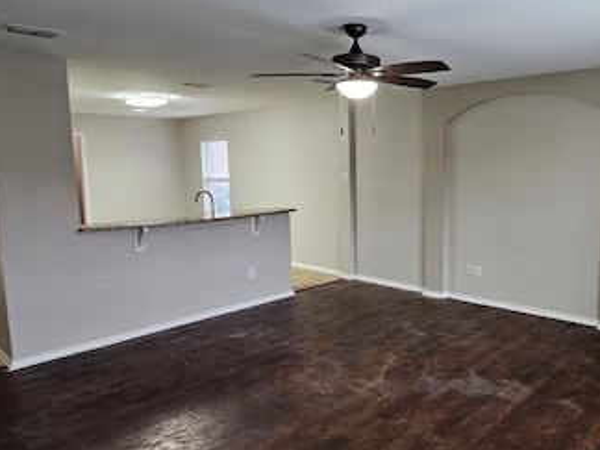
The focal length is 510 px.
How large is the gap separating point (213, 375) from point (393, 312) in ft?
6.48

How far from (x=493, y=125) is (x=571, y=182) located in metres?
1.00

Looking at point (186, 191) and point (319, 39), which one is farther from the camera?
point (186, 191)

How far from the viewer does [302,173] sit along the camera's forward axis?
718cm

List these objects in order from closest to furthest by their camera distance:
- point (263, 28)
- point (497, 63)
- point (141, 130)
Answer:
point (263, 28)
point (497, 63)
point (141, 130)

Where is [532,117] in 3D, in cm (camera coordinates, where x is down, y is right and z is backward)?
(-103, 221, -450)

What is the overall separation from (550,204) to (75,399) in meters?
4.07

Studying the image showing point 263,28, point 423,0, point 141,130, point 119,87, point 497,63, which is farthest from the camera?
point 141,130

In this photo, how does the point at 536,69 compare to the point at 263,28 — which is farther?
the point at 536,69

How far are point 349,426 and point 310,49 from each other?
252 centimetres

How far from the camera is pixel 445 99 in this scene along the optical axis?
16.9 ft

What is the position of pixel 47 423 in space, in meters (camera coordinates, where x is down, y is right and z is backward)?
(1.15, -1.42, -3.33)

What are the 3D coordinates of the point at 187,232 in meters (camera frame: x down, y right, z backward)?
(0.07, -0.99, -5.10)

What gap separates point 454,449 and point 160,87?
462 cm

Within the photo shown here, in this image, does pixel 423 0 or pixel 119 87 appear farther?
pixel 119 87

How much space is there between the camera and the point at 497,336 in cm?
415

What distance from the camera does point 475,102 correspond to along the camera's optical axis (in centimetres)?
489

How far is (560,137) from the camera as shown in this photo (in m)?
4.32

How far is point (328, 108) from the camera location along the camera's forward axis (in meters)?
6.59

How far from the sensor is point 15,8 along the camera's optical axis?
9.89 ft

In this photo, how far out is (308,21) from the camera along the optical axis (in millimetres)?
2976

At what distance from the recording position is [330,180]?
677cm

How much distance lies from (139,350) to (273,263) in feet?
5.65
